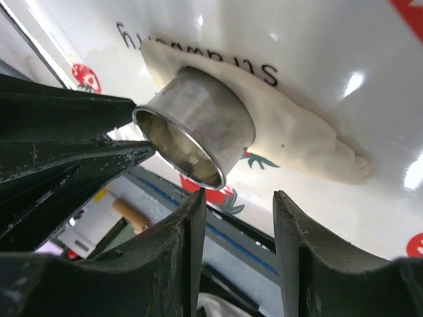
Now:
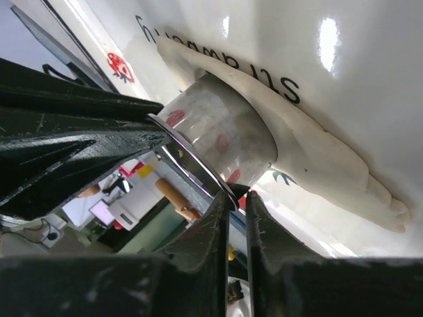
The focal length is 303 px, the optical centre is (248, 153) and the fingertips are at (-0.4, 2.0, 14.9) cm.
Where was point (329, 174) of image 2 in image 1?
[304, 143]
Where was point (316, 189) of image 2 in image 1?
[290, 162]
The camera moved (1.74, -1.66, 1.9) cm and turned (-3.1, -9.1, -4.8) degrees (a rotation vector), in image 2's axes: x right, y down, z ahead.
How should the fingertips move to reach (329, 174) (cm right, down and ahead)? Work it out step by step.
Same point in image 1: (304, 143)
Lens distortion: small
Without the rotation = (304, 143) rotated by (3.1, 9.1, 4.8) degrees = (357, 133)
Disparity in y = 133 − 174 = -41 px
Pixels from centre = 133 − 153 = -20 px
Depth = (focal length × move down − pixels from centre × move ahead) / disparity = (303 × (-1.66) − (-20) × 1.9) / (-41) = (-502.98 − (-38)) / (-41) = -464.98 / (-41) = 11.3 cm
Right of the camera = (x − centre x) × depth / focal length = (329 − 248) × 11.3 / 303 = 3.0 cm
Down from the camera = (y − centre y) × depth / focal length = (174 − 153) × 11.3 / 303 = 0.8 cm
From the fingertips = (right, down, depth) − fingertips = (3.0, 0.8, 11.3) − (-0.4, 2.0, 14.9) = (3.4, -1.2, -3.6) cm
If I closed now, would that point be between the fingertips? no
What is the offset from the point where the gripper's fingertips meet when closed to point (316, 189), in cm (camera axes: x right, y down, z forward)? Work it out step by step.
Same point in image 1: (290, 162)
Lens distortion: small
Without the rotation = (290, 162) rotated by (3.1, 9.1, 4.8) degrees = (340, 151)
Disparity in y = 151 − 189 = -38 px
Pixels from centre = 151 − 153 = -2 px
Depth = (focal length × move down − pixels from centre × move ahead) / disparity = (303 × (-1.66) − (-2) × 1.9) / (-38) = (-502.98 − (-3.8)) / (-38) = -499.18 / (-38) = 13.1 cm
Right of the camera = (x − centre x) × depth / focal length = (316 − 248) × 13.1 / 303 = 2.9 cm
Down from the camera = (y − centre y) × depth / focal length = (189 − 153) × 13.1 / 303 = 1.6 cm
From the fingertips = (right, down, depth) − fingertips = (2.9, 1.6, 13.1) − (-0.4, 2.0, 14.9) = (3.3, -0.4, -1.8) cm
If I closed now, would that point be between the fingertips? maybe
